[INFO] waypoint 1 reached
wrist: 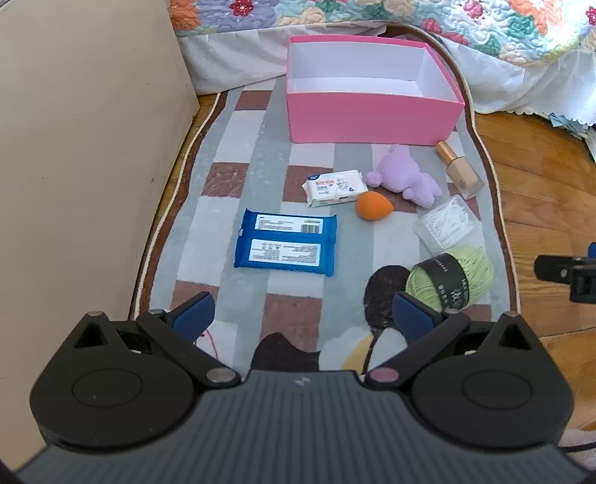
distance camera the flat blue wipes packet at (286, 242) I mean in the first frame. 13.9 in
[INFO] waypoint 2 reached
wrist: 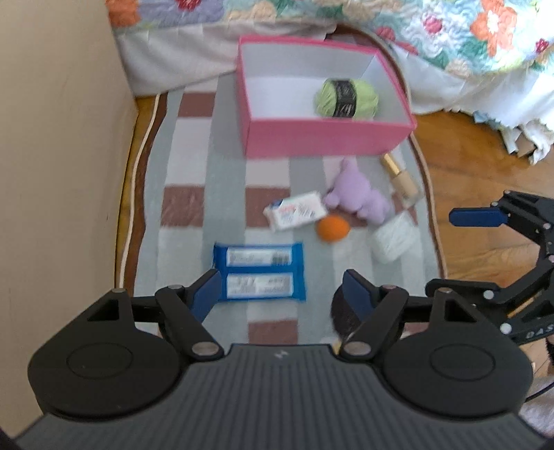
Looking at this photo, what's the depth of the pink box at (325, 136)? 14.6 in
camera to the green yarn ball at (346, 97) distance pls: 16.1 in
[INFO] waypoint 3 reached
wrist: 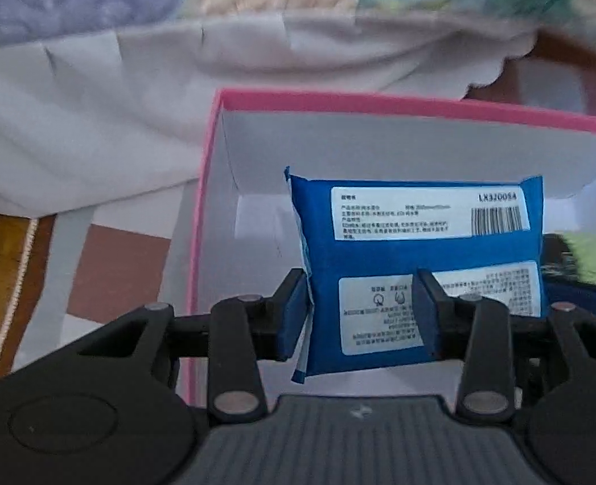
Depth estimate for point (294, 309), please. 4.6 in
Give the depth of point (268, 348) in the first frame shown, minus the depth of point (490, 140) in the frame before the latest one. -12.2 in
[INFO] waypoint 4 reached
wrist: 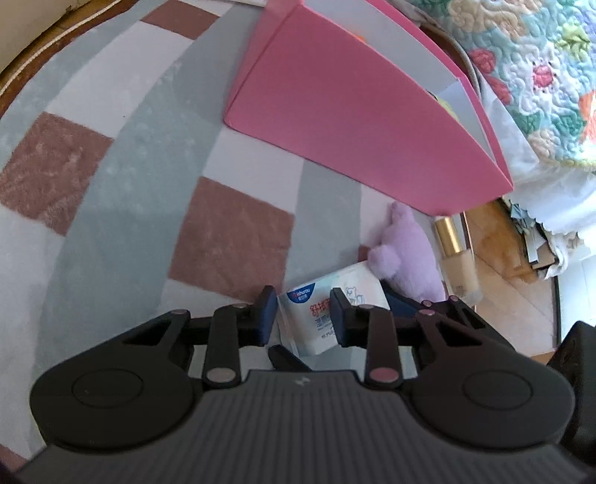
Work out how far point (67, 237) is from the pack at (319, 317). 5.7 in
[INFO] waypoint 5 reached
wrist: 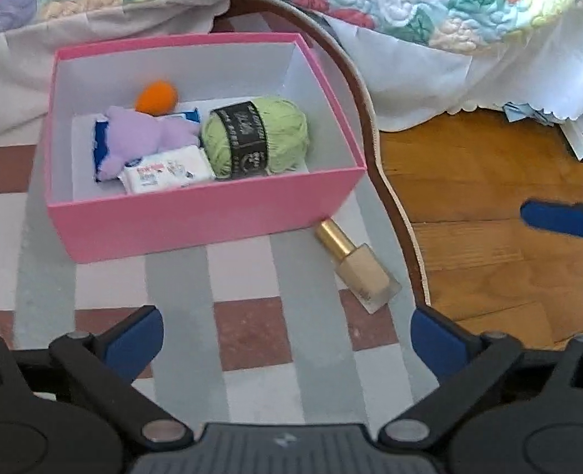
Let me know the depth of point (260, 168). 17.1 in
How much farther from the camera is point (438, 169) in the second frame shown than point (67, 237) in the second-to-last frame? 15.6 in
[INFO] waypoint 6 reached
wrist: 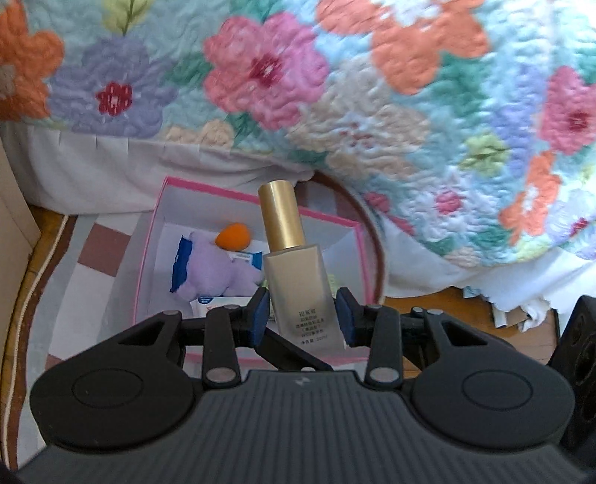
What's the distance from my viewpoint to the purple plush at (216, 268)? 13.1 in
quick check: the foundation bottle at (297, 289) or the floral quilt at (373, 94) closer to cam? The foundation bottle
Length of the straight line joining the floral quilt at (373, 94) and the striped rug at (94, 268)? 15.7 in
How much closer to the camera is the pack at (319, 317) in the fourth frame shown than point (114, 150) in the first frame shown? 5.4 in
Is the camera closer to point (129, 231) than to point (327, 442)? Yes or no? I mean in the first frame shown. No
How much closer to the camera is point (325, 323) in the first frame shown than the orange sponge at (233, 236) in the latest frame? 2.2 in
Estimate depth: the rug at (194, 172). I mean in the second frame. 15.2 in
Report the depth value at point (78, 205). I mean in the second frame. 8.9 in
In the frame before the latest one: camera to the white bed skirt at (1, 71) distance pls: 14.0 in
